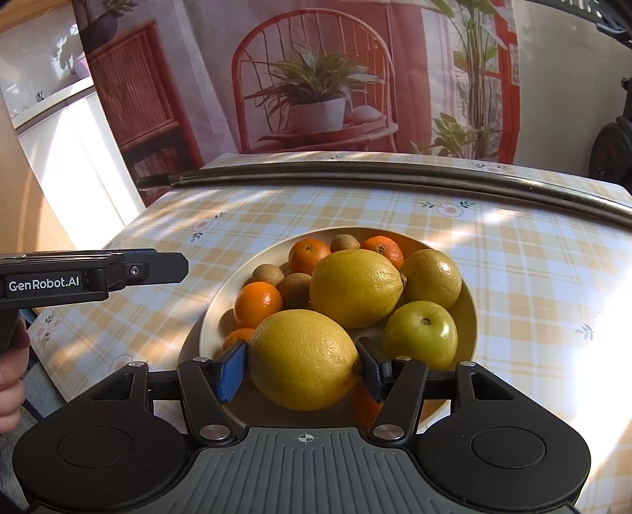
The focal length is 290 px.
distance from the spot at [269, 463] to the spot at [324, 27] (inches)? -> about 30.1 in
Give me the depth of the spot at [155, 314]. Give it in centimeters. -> about 27.2 cm
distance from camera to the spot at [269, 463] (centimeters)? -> about 4.8 cm
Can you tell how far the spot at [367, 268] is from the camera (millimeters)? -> about 178 mm
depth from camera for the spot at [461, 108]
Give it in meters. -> about 0.672 m
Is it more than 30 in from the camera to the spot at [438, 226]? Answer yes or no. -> no
